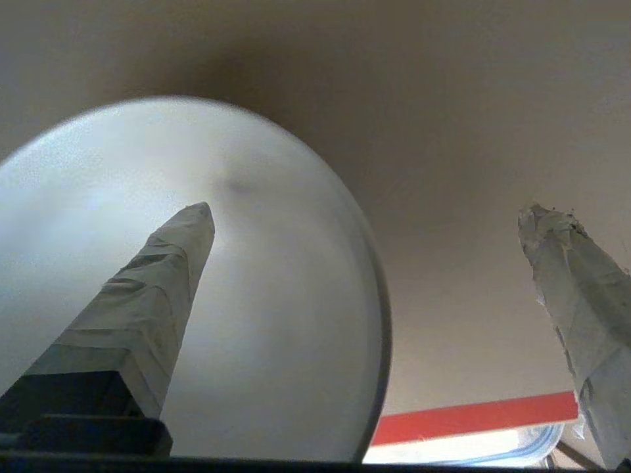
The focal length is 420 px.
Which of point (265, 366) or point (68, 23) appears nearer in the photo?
point (265, 366)

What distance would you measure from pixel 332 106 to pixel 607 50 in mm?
114

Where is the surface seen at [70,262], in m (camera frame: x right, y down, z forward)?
(-0.079, 0.008, 0.139)

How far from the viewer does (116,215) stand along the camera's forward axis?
0.145m

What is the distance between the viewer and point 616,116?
0.159 meters

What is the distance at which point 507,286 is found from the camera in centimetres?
15.2

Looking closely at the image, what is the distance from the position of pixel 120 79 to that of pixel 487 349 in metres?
0.187

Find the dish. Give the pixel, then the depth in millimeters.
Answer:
(276,315), 149 millimeters

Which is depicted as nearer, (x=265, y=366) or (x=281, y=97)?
(x=265, y=366)

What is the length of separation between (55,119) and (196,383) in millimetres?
129

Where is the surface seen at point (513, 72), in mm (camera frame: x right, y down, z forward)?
(81, -67, 169)

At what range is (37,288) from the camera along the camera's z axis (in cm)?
13.3

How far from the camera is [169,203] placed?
0.149 metres

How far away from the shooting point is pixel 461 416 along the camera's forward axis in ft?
0.468

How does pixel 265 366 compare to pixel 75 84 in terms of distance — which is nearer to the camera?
pixel 265 366

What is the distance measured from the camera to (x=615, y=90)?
0.527 feet

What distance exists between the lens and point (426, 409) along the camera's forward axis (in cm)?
14.7

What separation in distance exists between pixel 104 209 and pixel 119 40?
9.4cm
